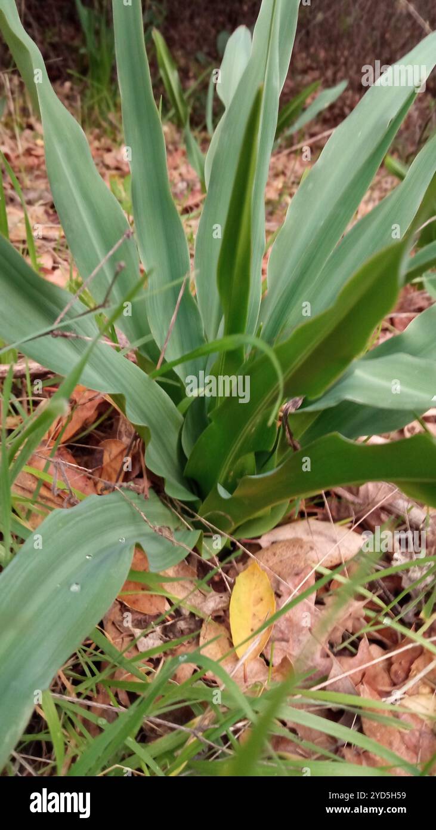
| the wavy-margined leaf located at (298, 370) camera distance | 475 millimeters |
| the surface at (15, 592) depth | 460 millimeters |
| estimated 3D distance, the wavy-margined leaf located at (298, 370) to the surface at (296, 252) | 203 millimeters |
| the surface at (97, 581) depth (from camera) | 488 millimeters |
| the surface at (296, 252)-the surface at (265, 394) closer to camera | the surface at (265, 394) |
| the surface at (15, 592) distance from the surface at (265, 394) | 222 millimeters |
